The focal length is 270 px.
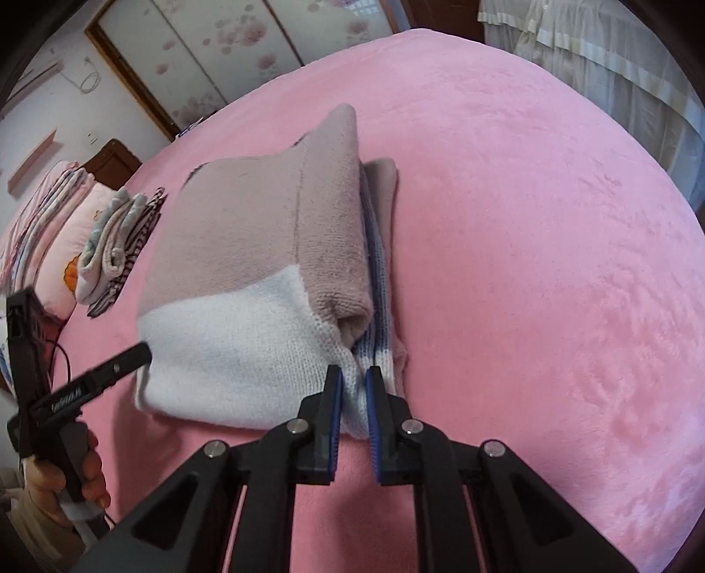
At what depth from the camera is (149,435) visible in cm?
17.2

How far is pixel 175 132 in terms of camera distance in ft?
5.59

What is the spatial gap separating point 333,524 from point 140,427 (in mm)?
211

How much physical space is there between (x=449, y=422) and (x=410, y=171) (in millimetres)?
186

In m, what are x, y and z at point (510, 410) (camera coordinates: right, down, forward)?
(0.074, 0.051, 0.105)

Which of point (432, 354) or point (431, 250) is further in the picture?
point (431, 250)

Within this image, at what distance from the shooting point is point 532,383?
105 mm

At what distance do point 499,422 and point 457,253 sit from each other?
3.84 inches

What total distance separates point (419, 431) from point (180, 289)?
0.18 m

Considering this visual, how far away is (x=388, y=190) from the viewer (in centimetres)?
19.0

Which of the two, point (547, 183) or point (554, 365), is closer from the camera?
point (554, 365)

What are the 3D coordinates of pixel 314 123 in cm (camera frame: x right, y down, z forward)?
(-5.7, -26.9, 33.6)

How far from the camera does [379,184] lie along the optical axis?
193 millimetres

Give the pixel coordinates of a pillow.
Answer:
[66, 246]

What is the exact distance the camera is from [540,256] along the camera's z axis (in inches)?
5.05

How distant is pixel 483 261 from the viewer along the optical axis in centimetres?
14.2

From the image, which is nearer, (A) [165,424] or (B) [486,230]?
(B) [486,230]

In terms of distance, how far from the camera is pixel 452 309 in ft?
0.45
